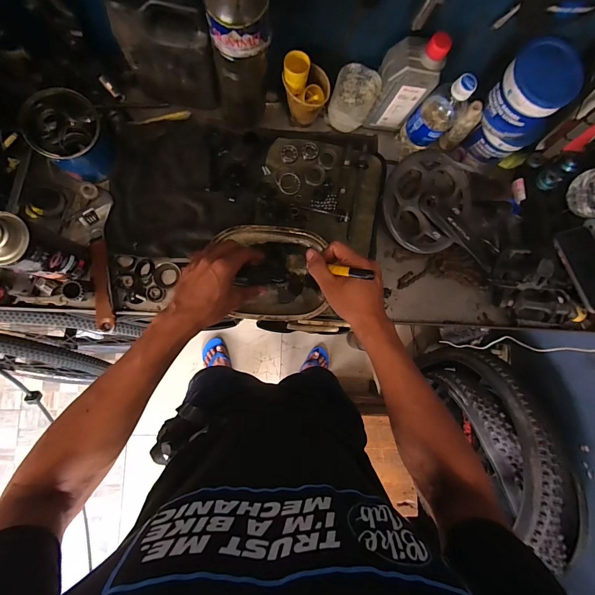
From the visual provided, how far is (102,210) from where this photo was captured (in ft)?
1.750

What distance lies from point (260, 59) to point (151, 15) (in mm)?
141

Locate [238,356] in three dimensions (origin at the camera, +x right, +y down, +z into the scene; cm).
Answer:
(-24.6, 24.8, 137.0)

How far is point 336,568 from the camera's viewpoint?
0.202m

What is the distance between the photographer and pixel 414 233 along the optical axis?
60.3 centimetres

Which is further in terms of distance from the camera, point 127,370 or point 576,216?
point 576,216

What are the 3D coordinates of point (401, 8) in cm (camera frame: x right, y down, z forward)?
(14.5, -40.4, 45.6)

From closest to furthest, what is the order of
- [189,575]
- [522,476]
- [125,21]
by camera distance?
[189,575]
[125,21]
[522,476]

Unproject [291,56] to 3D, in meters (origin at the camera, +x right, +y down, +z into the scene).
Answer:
(-0.010, -0.362, 0.490)

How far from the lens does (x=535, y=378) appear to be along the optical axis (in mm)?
1074

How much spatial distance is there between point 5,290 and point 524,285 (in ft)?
2.715

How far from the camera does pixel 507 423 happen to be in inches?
37.89

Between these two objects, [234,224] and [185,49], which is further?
[234,224]

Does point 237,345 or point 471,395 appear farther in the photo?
point 237,345

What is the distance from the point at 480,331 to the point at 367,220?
0.789 m

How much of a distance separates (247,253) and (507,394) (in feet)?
3.067

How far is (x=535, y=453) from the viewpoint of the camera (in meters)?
0.862

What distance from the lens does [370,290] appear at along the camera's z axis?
1.411ft

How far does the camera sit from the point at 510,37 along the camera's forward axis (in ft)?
1.547

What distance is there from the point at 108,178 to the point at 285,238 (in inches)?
12.34

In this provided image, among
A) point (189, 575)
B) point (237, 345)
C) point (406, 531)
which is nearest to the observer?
point (189, 575)

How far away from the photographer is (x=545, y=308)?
0.602 metres

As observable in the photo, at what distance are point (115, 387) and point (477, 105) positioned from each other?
0.664 meters
